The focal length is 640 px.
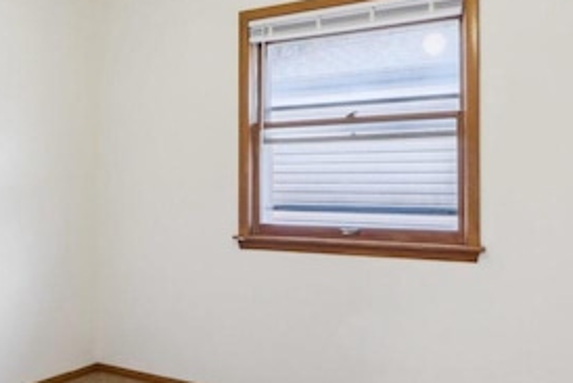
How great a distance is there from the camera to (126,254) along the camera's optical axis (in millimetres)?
3940

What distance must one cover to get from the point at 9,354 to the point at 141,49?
1953 millimetres

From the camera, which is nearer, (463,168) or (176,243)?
(463,168)

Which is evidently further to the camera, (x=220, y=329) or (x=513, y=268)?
(x=220, y=329)

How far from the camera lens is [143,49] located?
3.86 metres

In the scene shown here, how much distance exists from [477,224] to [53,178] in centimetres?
239

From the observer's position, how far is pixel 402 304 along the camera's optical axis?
314 centimetres

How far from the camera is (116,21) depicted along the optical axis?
397 centimetres

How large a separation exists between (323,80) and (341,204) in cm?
67

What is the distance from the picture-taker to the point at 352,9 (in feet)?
10.7

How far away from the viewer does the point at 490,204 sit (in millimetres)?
2953

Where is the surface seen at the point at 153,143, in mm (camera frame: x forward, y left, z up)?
(3832, 823, 299)

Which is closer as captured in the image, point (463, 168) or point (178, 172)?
point (463, 168)

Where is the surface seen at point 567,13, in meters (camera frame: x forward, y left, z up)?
(2.78, -1.17, 0.75)

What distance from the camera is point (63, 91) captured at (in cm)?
379

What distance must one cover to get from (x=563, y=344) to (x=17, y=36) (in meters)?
3.15

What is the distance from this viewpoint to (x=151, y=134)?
384 centimetres

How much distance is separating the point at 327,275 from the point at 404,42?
1.23 metres

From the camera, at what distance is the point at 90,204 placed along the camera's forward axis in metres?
4.02

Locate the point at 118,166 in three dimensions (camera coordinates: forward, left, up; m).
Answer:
(3.96, 1.08, 0.16)

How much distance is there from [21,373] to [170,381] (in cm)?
85
